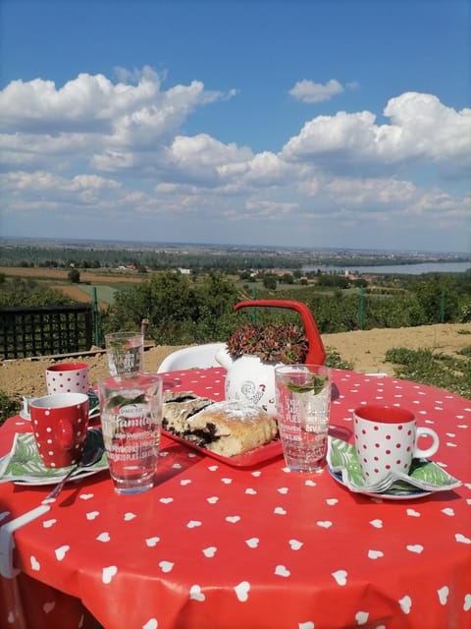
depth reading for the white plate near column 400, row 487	35.8 inches
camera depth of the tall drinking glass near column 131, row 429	35.3 inches
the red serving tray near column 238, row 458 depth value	39.5 inches
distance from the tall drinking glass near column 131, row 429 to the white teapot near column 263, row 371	12.7 inches
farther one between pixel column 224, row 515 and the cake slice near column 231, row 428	the cake slice near column 231, row 428
